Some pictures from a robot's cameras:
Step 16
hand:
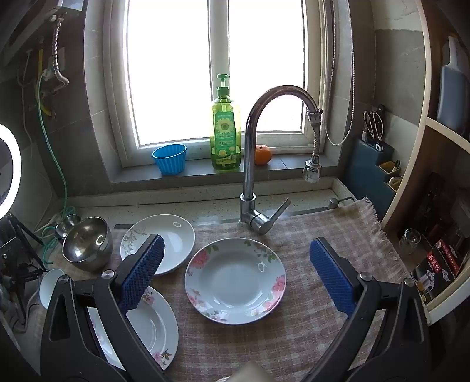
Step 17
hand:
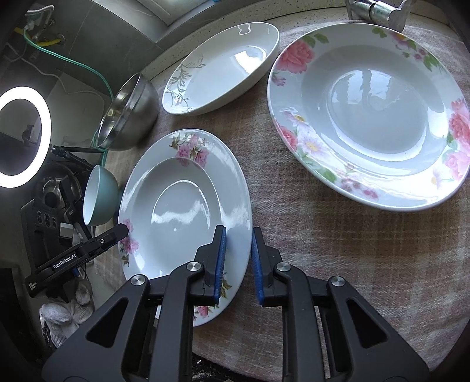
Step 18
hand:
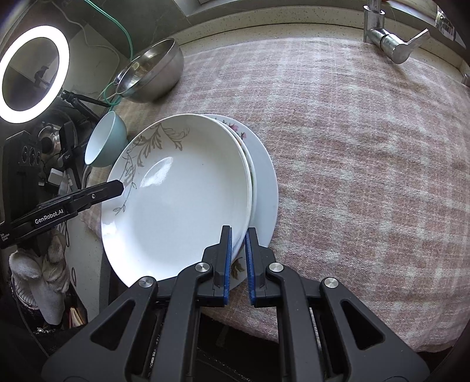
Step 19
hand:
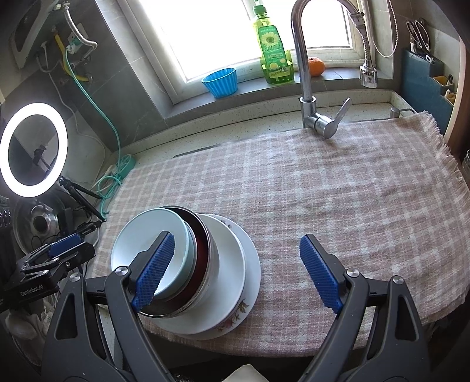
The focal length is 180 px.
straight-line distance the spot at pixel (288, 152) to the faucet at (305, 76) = 0.161 m.
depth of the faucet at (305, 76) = 0.288 m.
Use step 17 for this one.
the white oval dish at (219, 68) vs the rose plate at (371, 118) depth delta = 0.115 m.
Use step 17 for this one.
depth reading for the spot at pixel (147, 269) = 0.177 m.
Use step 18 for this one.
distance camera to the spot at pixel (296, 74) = 0.197 m.
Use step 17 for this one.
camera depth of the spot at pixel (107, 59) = 0.347 m.
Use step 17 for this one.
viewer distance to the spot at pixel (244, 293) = 0.131 m.
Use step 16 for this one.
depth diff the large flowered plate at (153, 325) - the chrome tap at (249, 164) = -0.149 m.
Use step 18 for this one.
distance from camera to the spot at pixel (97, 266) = 0.280 m.
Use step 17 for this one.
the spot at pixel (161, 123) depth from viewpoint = 0.259 m.
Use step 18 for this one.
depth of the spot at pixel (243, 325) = 0.145 m.
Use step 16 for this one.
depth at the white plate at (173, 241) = 0.395 m.
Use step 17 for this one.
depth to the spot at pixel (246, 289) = 0.131 m.
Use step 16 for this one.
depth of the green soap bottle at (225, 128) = 0.479 m.
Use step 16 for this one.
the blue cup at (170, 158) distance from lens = 0.499 m.
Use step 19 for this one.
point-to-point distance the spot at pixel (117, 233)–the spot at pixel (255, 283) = 0.372 m.
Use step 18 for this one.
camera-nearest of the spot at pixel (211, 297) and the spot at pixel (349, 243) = The spot at pixel (211, 297).
